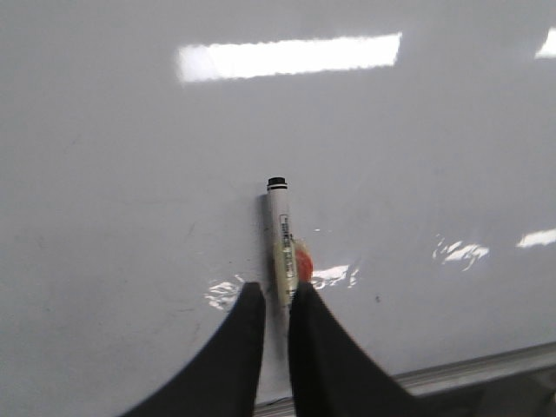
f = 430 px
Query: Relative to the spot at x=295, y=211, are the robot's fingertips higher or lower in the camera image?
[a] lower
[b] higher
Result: [a]
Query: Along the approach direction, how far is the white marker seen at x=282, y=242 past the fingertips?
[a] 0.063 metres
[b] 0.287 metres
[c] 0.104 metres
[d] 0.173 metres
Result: [d]
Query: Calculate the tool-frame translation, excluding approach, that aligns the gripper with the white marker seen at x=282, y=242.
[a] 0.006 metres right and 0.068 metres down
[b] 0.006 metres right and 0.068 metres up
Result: [a]
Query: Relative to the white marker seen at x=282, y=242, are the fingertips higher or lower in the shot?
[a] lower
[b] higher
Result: [a]
